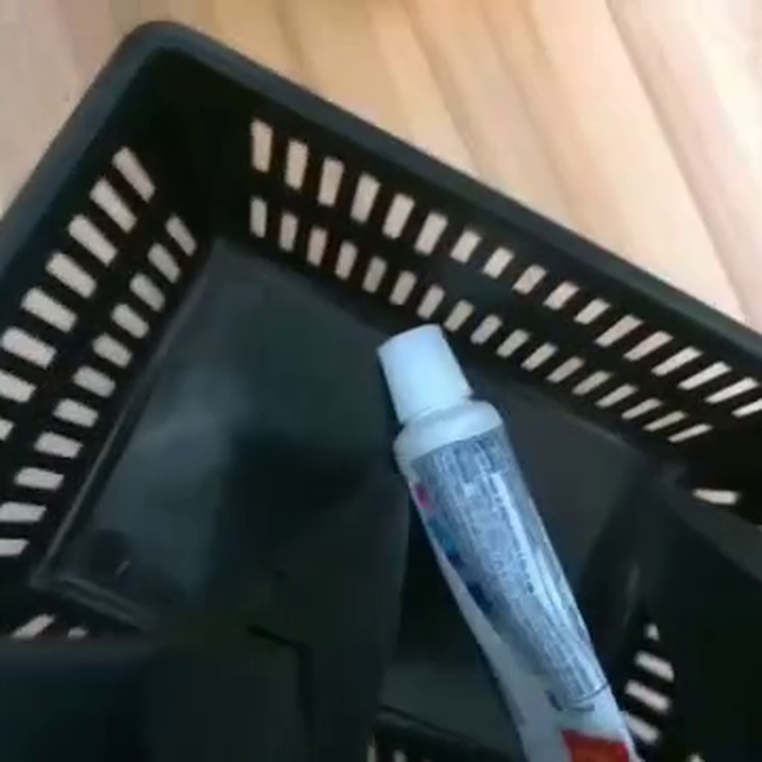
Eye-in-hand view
<question>how to center the jaws on the small white-and-blue tube? left or right, up or down, how much</question>
<answer>0.7 cm to the left / 2.0 cm down</answer>
<question>Suppose you drive the end effector forward by 1.3 cm. Would you still come up short of the small white-and-blue tube? Reply YES or NO.</question>
<answer>YES</answer>
